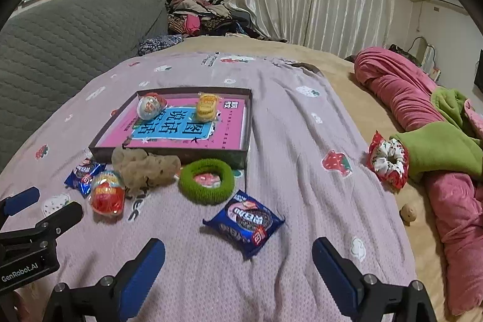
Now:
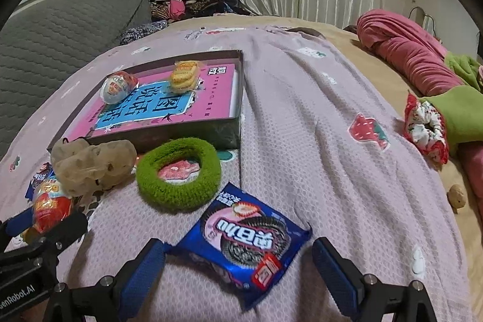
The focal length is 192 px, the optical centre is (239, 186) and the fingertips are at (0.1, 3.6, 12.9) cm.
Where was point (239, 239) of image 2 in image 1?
[245, 218]
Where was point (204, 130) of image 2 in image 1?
[223, 155]
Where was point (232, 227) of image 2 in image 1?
[242, 212]
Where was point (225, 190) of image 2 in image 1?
[237, 193]
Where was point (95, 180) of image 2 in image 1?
[147, 179]
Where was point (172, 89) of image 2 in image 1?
[197, 117]
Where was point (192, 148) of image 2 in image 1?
[216, 166]
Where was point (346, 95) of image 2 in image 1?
[327, 134]
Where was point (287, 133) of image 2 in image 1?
[277, 162]
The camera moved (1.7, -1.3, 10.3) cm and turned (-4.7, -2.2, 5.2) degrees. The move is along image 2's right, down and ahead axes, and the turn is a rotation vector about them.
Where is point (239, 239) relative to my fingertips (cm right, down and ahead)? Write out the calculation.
Match in image 1: (245, 218)
Lens distortion: small
Without the rotation = (245, 218) rotated by (4.7, 2.2, -5.2) degrees = (254, 201)
Parallax in y = 201 - 239 = -38 px
Pixels from centre = 201 - 186 = 15 px
Depth = (focal length · move down - pixels from centre · move ahead) / parallax = (192 · (-1.3) - 15 · 10.3) / (-38) = (-249.6 - 154.5) / (-38) = -404.1 / (-38) = 10.6 cm
Right of the camera = (x - centre x) · depth / focal length = (239 - 239) · 10.6 / 192 = 0.0 cm
Down from the camera = (y - centre y) · depth / focal length = (239 - 186) · 10.6 / 192 = 2.9 cm
Offset = (right, down, depth) - fingertips = (0.0, 2.9, 10.6) - (0.1, 3.6, 12.9) = (-0.1, -0.7, -2.3) cm
Would closing now pinch that exact spot? maybe
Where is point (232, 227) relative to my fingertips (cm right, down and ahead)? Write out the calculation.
Match in image 1: (242, 212)
Lens distortion: small
Without the rotation = (242, 212) rotated by (4.7, 2.2, -5.2) degrees = (251, 195)
Parallax in y = 195 - 227 = -32 px
Pixels from centre = 195 - 186 = 9 px
Depth = (focal length · move down - pixels from centre · move ahead) / parallax = (192 · (-1.3) - 9 · 10.3) / (-32) = (-249.6 - 92.7) / (-32) = -342.3 / (-32) = 10.7 cm
Right of the camera = (x - centre x) · depth / focal length = (232 - 239) · 10.7 / 192 = -0.4 cm
Down from the camera = (y - centre y) · depth / focal length = (227 - 186) · 10.7 / 192 = 2.3 cm
Offset = (right, down, depth) - fingertips = (-0.4, 2.3, 10.7) - (0.1, 3.6, 12.9) = (-0.5, -1.3, -2.2) cm
Would closing now pinch that exact spot? no
